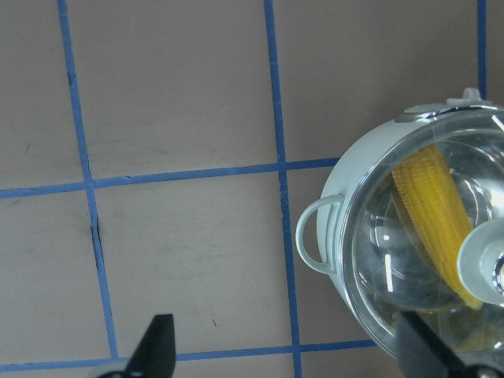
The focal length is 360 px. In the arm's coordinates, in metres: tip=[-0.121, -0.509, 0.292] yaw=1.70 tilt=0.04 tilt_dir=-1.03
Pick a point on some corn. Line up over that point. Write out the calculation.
Corn: pixel (426, 187)
Going straight down, the gripper lands at: (272, 208)
Gap right in the image ≈ 0.147 m
Gap up in the image ≈ 0.036 m
Image right, in the arm's axes = (cos(yaw), sin(yaw)) = (cos(1.70), sin(1.70)) = (-0.129, 0.992)
Image up, in the arm's axes = (-sin(yaw), cos(yaw)) = (-0.992, -0.129)
Move = gap right * image right + gap up * image up = 0.147 * (-0.129, 0.992) + 0.036 * (-0.992, -0.129) = (-0.055, 0.141) m
Target = tip + move = (-0.121, -0.509) + (-0.055, 0.141) = (-0.176, -0.368) m
Length of the move = sqrt((-0.055)^2 + 0.141^2) = 0.151 m
Lined up before the move (within 0.02 m)? 0.151 >= 0.02, so no
